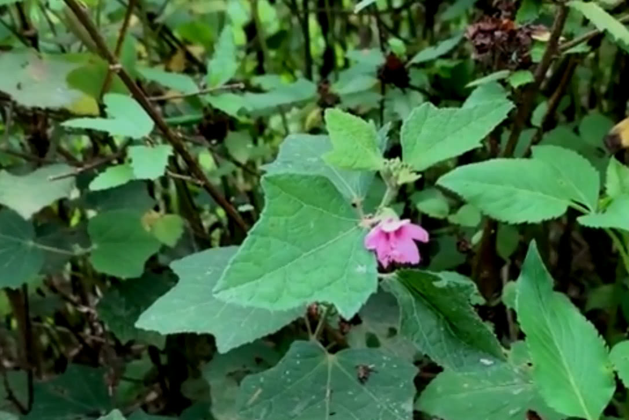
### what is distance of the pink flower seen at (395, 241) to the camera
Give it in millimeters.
The depth is 527mm.

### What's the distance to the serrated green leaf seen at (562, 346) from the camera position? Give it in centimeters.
I'd estimate 54.0cm.

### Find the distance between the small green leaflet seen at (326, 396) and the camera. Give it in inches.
Estimated at 24.4in.

